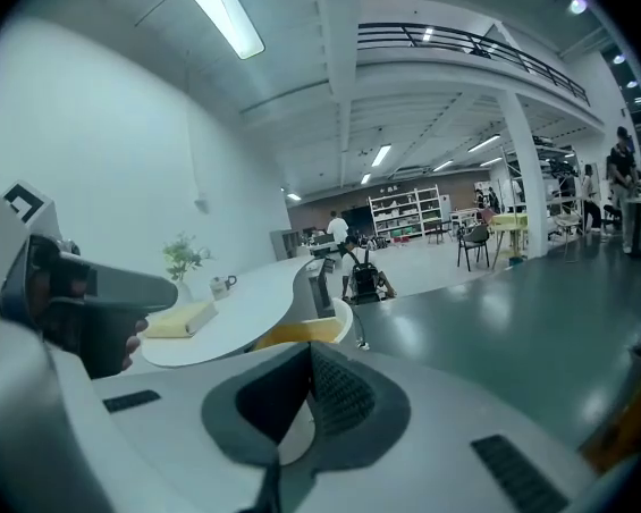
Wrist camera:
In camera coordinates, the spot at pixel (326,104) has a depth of 77.0 in.
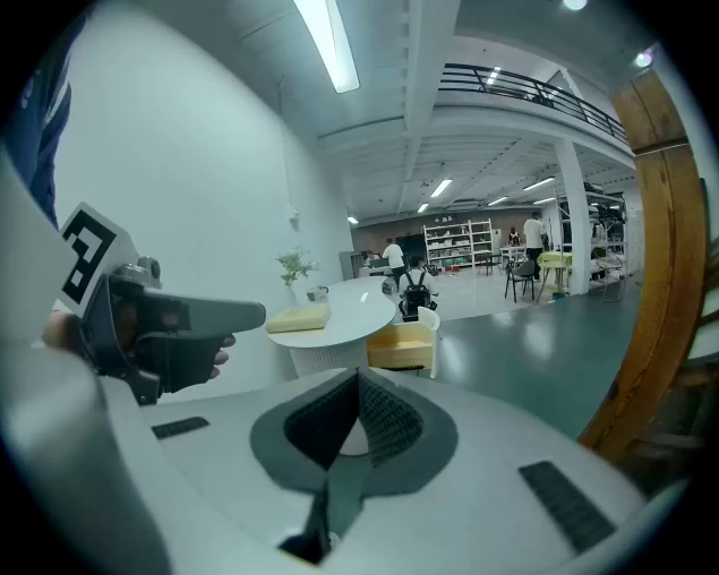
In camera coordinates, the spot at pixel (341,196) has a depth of 104.1 in.
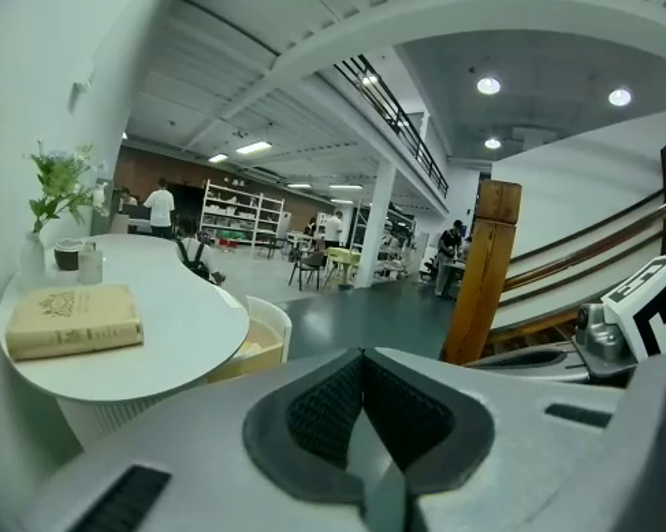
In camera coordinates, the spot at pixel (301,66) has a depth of 55.2 in.
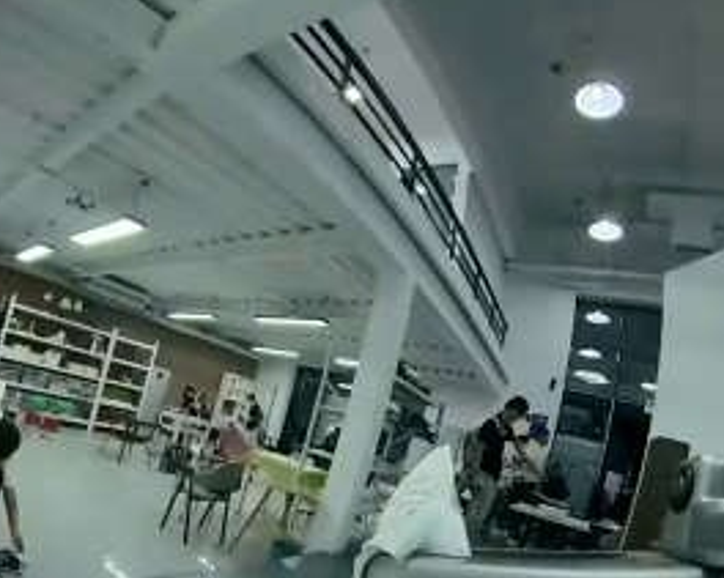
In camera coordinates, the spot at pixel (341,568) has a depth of 106.6 in.
